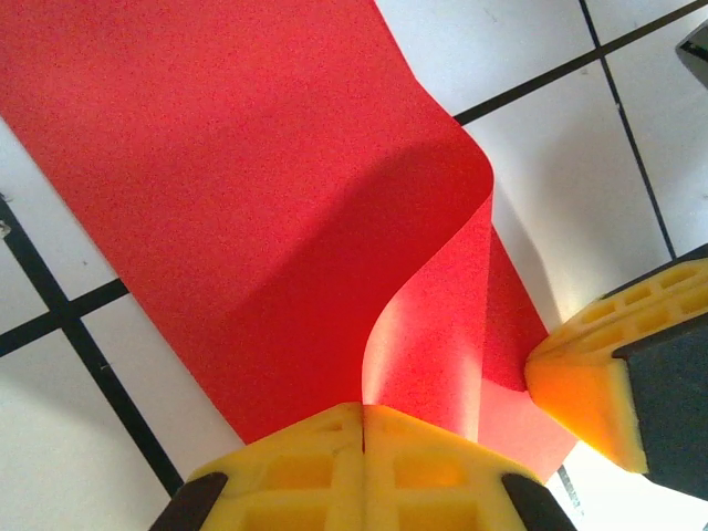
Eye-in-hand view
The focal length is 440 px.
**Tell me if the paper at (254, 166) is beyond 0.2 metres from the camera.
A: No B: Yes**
A

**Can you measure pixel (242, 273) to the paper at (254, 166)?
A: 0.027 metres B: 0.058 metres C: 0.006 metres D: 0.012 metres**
A

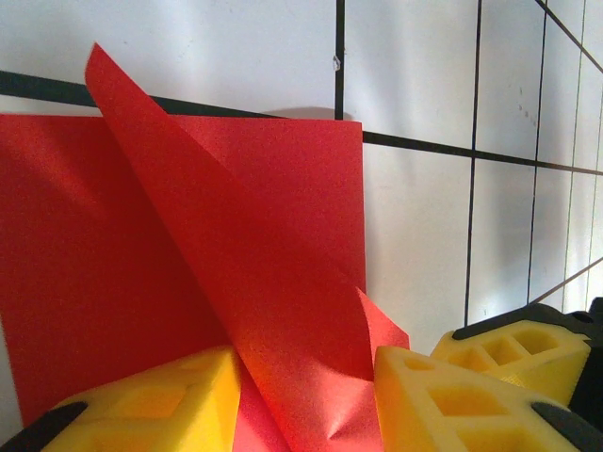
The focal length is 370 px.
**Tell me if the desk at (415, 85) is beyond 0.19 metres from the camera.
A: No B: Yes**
A

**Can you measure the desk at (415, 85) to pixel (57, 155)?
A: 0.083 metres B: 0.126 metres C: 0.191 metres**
B

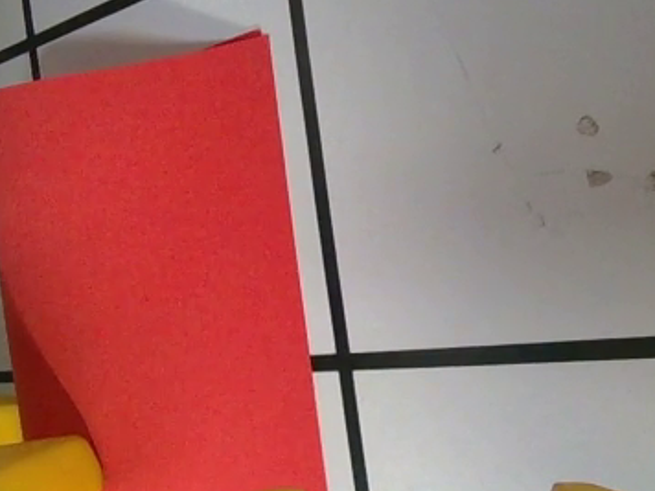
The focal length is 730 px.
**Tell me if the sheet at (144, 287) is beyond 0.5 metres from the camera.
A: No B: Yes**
A

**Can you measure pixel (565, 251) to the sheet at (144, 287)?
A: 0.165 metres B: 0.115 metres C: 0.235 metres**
B

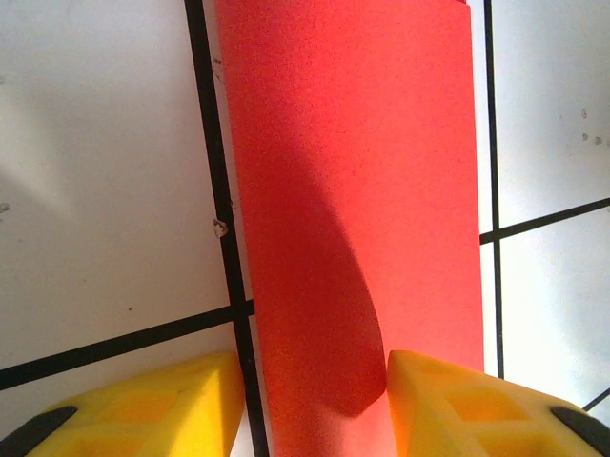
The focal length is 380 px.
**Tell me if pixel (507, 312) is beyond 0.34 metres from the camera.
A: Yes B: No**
B

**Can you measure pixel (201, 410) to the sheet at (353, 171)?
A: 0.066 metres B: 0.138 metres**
A

